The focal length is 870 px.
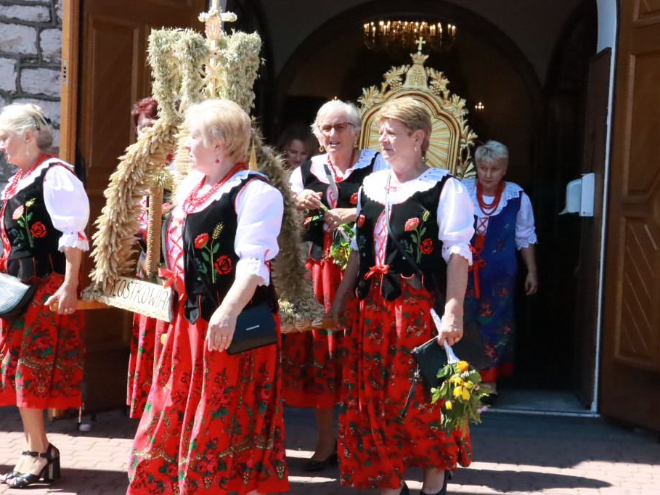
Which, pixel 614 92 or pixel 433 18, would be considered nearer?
pixel 614 92

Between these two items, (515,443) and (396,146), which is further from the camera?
(515,443)

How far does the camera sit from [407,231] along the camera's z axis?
3.70 metres

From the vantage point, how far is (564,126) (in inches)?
356

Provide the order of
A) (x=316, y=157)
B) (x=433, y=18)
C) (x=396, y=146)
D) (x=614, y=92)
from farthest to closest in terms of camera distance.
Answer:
(x=433, y=18) > (x=614, y=92) > (x=316, y=157) > (x=396, y=146)

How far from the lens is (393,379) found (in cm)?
378

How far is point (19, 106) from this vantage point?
13.5 feet

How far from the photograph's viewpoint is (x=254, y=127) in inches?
152

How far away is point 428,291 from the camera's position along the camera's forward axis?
3737 mm

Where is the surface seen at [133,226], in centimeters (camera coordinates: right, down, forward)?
(-87, -9, 387)

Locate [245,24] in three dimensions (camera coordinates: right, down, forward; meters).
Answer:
(-0.71, -1.87, 7.28)

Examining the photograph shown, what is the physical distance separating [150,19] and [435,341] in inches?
115

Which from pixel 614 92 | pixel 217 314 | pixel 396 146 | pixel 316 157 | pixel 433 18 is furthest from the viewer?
pixel 433 18

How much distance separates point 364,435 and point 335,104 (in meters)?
1.63

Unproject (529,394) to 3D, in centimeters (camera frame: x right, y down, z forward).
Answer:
(145, 107, 630)

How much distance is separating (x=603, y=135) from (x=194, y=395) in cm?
351

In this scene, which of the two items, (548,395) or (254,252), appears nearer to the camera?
(254,252)

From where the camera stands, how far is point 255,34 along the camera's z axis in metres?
3.80

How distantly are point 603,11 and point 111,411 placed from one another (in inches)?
164

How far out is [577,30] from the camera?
28.3ft

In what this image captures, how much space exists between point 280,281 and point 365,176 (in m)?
0.92

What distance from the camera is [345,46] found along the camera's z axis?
1011cm

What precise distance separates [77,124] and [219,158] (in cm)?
201
